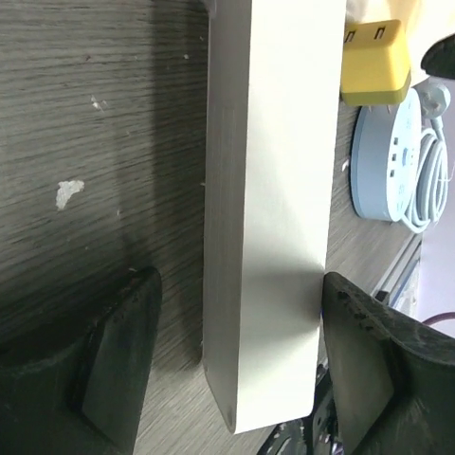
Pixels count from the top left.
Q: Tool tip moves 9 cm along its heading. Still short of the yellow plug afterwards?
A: yes
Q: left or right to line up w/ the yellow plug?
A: right
